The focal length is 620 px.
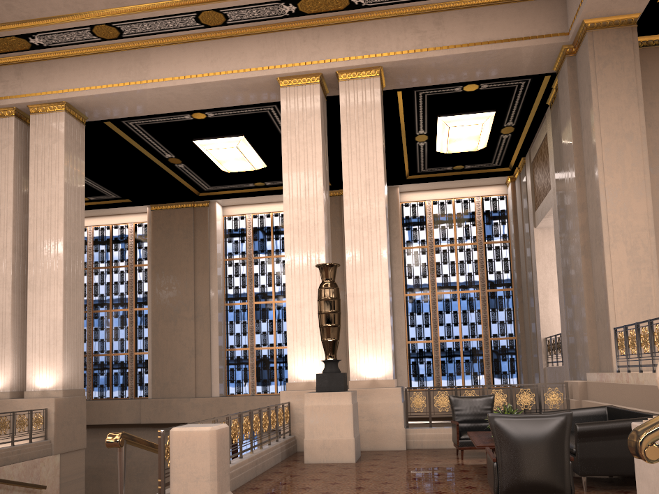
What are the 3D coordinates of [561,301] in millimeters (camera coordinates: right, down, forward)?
(4494, 1049, 11886)

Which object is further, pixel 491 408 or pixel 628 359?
pixel 491 408

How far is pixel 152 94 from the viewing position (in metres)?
11.5

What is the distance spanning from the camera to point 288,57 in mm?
10938

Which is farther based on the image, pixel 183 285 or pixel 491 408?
pixel 183 285

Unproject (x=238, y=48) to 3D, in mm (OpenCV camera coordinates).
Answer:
(-1583, -3421, 11120)

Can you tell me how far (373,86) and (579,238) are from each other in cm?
421

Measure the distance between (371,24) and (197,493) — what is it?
854 cm

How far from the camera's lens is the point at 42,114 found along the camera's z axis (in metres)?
11.7

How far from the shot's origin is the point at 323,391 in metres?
8.42

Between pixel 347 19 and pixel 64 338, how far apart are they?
740cm

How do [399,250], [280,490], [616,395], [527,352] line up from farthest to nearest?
[399,250]
[527,352]
[616,395]
[280,490]

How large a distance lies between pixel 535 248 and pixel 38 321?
1072 centimetres

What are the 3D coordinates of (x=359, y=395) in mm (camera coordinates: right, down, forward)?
(468, 2329, 9496)

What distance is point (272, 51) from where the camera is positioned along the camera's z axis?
11005 mm

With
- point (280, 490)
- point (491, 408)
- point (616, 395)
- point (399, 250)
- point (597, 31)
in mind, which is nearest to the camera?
point (280, 490)

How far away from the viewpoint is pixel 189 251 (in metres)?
17.9

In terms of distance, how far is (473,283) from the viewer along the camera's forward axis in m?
17.1

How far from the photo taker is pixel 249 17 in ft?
35.6

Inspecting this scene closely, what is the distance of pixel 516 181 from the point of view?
54.6 feet

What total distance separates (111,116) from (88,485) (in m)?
11.0

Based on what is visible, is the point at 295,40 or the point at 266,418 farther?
the point at 295,40

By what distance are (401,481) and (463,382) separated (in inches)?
413
